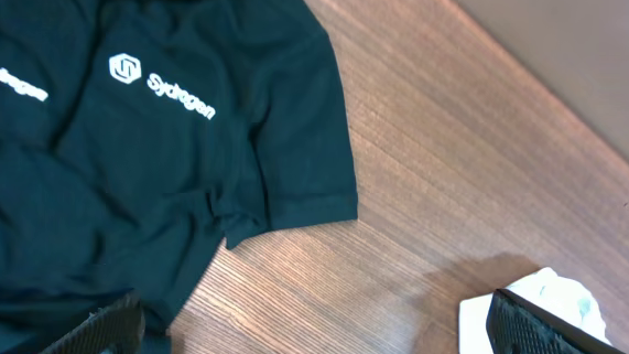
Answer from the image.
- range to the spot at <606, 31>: 30 cm
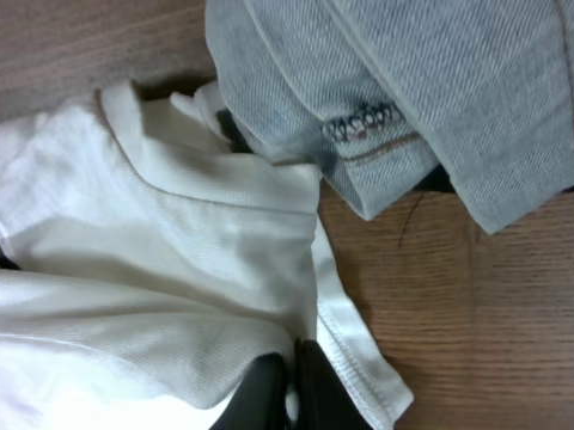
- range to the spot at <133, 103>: 14 cm
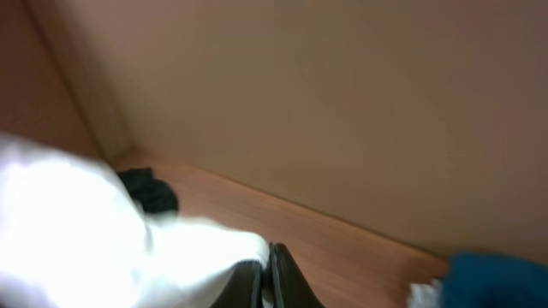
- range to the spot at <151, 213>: 75 cm
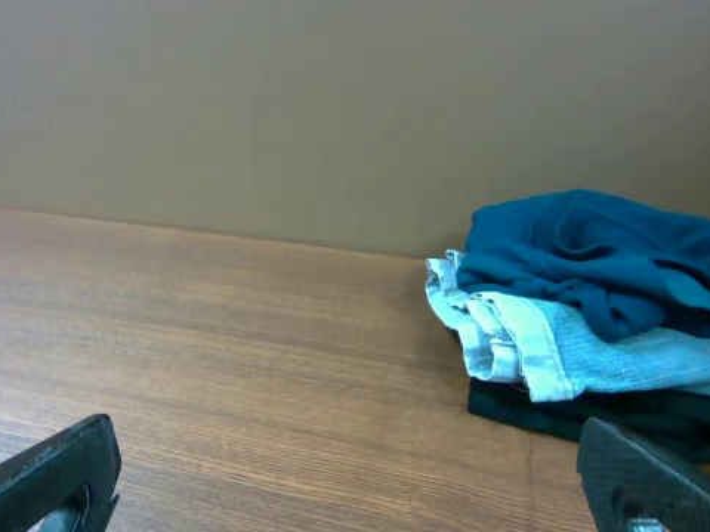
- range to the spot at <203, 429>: 35 cm
